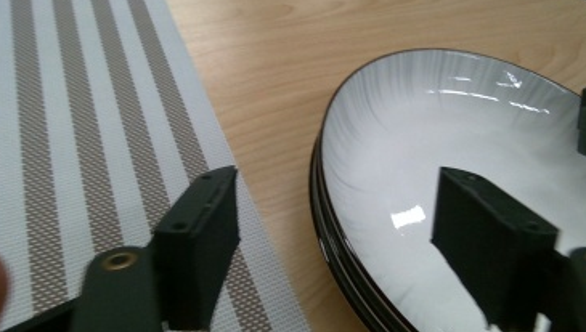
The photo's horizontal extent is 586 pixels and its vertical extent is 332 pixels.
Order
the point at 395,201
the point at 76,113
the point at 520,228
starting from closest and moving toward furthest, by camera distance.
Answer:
1. the point at 520,228
2. the point at 395,201
3. the point at 76,113

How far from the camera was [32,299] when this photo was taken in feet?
0.44

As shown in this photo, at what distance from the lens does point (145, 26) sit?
238mm

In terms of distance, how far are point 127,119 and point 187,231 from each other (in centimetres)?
14.4

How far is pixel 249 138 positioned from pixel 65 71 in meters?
0.11

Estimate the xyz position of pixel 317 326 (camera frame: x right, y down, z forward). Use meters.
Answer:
(0.010, 0.067, 0.144)

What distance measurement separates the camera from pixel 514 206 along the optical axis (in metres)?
0.08

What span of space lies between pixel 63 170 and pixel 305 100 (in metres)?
0.14

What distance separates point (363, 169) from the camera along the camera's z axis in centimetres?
16.7

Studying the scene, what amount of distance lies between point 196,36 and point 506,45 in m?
0.27

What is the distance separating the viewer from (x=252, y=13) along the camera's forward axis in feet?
0.89

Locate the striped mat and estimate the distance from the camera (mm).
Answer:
[63,124], 182 mm

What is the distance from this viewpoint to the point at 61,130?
0.18m

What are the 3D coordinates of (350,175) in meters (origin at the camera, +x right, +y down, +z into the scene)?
(0.027, 0.004, 0.160)

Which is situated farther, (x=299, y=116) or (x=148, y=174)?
(x=299, y=116)

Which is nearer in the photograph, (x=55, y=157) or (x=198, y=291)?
(x=198, y=291)

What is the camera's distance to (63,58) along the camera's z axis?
8.20 inches

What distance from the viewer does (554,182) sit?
0.624 feet
